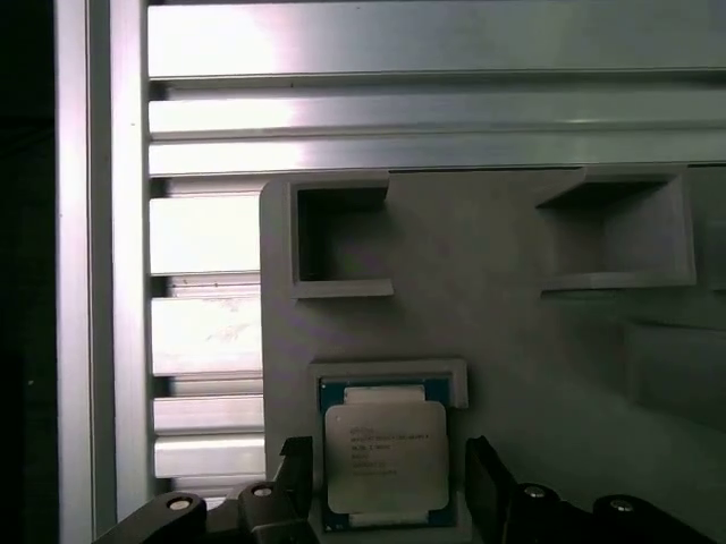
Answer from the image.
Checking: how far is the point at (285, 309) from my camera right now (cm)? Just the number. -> 17.3
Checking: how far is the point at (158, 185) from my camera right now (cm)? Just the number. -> 18.2
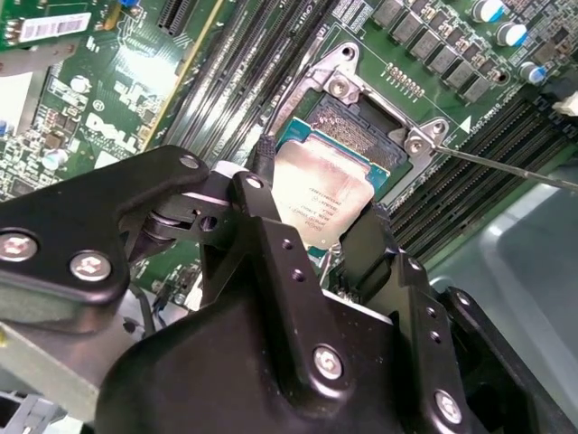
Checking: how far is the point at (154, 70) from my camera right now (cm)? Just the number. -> 16.2
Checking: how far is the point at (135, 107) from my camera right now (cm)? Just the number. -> 17.2
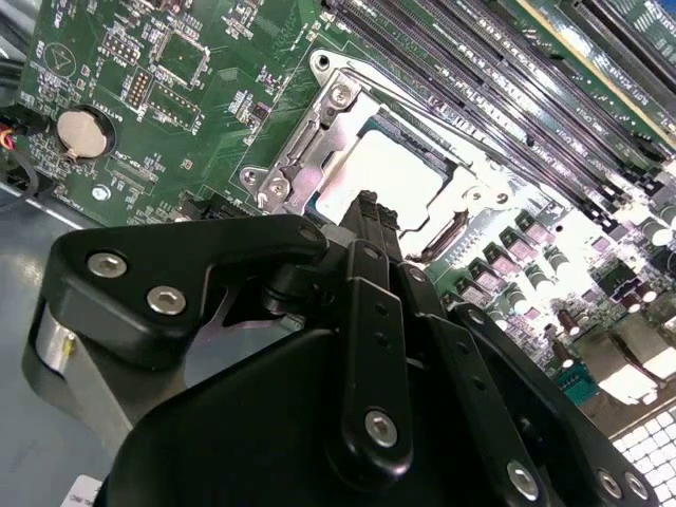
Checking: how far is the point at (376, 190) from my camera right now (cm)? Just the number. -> 17.4
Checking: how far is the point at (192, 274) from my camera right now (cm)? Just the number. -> 7.9
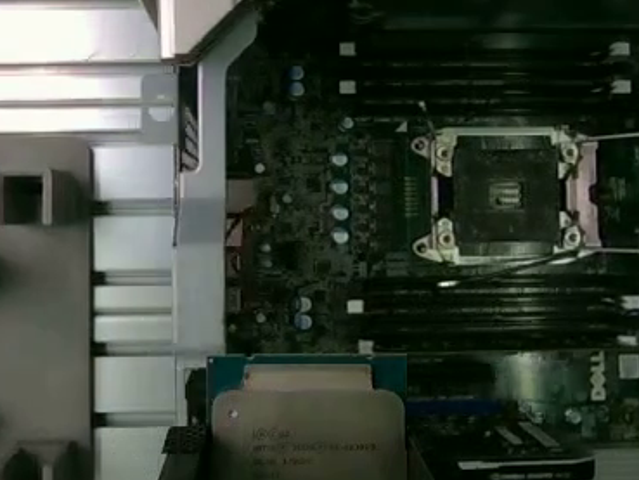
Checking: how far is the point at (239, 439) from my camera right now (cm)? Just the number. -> 15.2
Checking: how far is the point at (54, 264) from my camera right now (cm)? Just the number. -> 37.6
